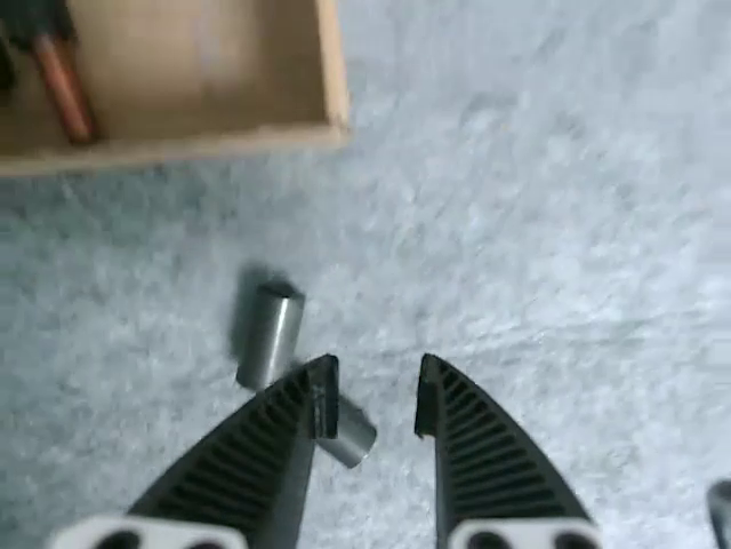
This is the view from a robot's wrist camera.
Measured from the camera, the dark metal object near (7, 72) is 0.16 m away.
